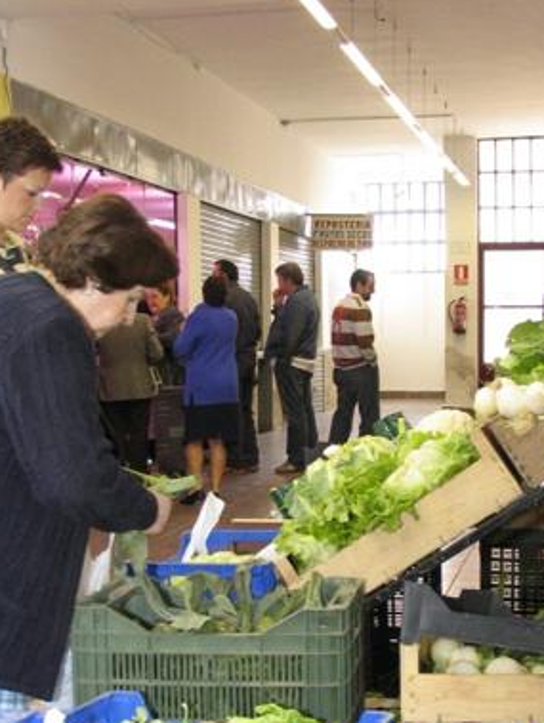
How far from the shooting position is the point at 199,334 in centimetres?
1016

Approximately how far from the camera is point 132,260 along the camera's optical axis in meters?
2.70

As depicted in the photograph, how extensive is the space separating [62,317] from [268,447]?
12.7 metres

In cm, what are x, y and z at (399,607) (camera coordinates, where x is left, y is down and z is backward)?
(-41, 79, -399)

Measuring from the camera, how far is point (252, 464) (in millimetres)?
12580

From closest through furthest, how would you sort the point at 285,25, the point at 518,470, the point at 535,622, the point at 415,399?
the point at 535,622, the point at 518,470, the point at 285,25, the point at 415,399

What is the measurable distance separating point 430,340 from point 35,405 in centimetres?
2163

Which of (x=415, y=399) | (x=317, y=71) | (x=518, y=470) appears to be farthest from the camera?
(x=415, y=399)

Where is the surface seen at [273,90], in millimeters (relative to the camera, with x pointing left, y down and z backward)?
(-37, -3358, -15841)

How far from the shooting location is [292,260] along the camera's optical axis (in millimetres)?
18549

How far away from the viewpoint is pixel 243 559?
141 inches

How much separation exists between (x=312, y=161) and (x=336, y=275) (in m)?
2.34

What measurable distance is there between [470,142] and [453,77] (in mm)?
4862

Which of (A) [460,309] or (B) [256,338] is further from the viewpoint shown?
(A) [460,309]

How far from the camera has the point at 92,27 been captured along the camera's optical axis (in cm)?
1148

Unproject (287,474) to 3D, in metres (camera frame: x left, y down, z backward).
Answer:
(-0.15, 1.07, -11.95)

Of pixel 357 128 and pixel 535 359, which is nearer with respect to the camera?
pixel 535 359

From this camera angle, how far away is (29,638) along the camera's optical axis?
2560mm

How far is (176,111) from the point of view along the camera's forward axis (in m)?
13.8

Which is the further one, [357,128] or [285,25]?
[357,128]

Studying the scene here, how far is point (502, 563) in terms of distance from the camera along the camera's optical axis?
399 centimetres

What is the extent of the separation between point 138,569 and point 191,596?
0.20 metres

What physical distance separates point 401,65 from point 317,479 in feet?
36.8
